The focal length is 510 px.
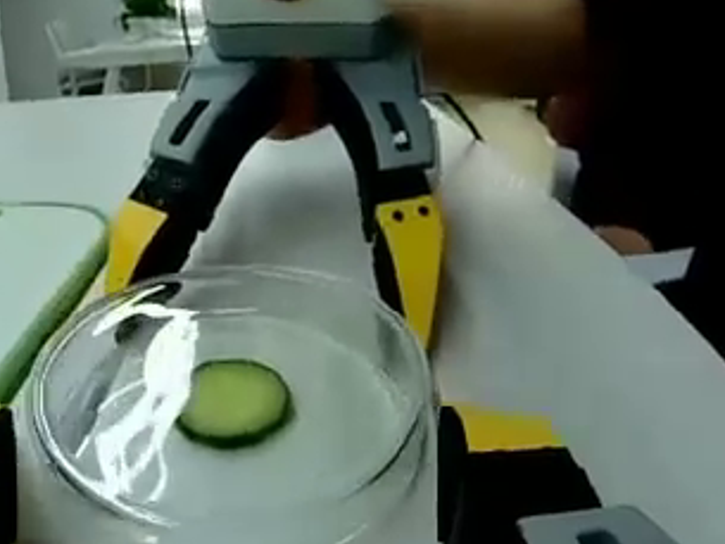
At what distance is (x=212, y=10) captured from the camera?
0.569 feet

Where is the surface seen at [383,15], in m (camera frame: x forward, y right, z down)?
(0.187, 0.013, -0.102)

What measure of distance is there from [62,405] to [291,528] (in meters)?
0.072

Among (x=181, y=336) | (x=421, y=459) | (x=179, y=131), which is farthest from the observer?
(x=179, y=131)

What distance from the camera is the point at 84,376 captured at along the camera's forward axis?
0.419 ft

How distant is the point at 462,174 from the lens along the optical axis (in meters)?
0.338

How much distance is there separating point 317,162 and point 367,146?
164mm

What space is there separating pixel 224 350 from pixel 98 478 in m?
0.057

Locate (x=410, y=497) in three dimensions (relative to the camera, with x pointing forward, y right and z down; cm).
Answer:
(11.7, 1.5, 5.6)

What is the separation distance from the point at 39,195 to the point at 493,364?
0.908 feet

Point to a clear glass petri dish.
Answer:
[86, 426]

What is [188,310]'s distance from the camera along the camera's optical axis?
0.159 m

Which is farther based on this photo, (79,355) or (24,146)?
(24,146)

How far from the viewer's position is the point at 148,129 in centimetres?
43.2

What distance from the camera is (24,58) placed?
3.749 metres

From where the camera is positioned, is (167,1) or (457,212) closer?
(457,212)

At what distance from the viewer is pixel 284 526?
0.107 meters

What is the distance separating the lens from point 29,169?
12.31 inches
